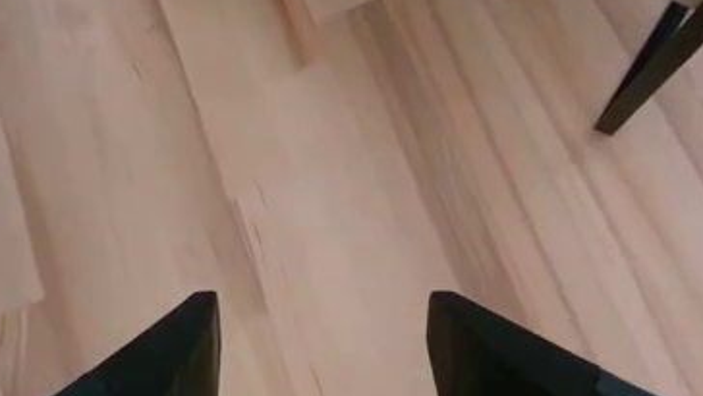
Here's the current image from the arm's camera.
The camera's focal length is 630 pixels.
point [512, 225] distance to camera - 0.375 m.
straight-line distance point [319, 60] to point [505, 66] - 0.115 m.
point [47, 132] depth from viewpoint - 0.416 m.
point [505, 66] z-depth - 0.397 m.
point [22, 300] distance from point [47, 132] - 0.118 m.
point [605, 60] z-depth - 0.392 m.
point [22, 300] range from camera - 0.390 m.
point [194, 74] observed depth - 0.415 m.
